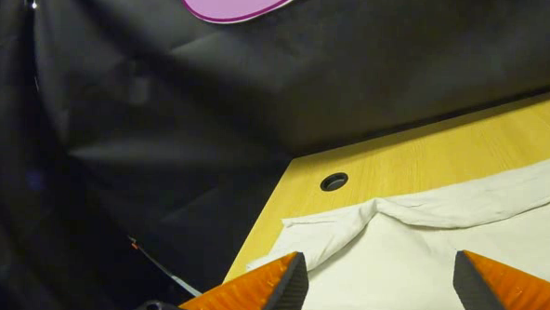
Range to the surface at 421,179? Roughly 15.7 in.
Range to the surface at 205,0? Roughly 16.6 in.
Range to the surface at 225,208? Roughly 27.3 in.
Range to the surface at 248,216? Roughly 27.7 in.
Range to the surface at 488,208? Roughly 10.4 in.
